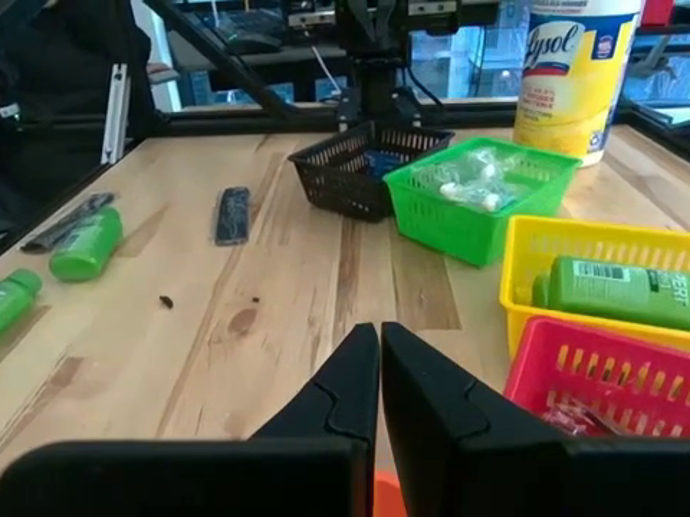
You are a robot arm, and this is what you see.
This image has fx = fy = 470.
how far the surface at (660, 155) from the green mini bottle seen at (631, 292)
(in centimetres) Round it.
42 cm

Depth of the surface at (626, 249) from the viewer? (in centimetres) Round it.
31 cm

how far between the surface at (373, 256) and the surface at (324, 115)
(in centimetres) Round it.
39 cm

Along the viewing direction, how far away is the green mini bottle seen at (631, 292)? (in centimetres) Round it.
27 cm

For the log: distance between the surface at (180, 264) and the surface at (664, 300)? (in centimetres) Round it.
35 cm

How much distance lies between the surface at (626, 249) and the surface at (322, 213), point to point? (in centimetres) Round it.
27 cm

